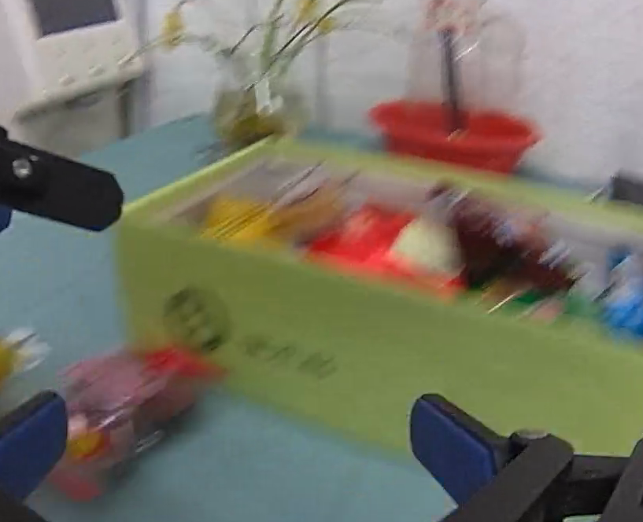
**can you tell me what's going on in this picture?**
a blurry view past dark gripper fingers with blue pads shows a green box full of colorful packaged items on a blue-green surface, with a vase and a red container behind it.

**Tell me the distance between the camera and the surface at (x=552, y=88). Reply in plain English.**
The depth of the surface at (x=552, y=88) is 64 centimetres.

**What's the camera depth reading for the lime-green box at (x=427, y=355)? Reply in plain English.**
The distance from the camera to the lime-green box at (x=427, y=355) is 23 centimetres.

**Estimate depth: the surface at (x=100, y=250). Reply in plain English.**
The camera sees the surface at (x=100, y=250) at a depth of 43 centimetres.

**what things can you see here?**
a green box of colorful packets, a pink and red clear-wrapped packet, a glass vase with stems, a red container, a whitish device and black and blue gripper parts.

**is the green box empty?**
no, it's filled with colorful packaged items.

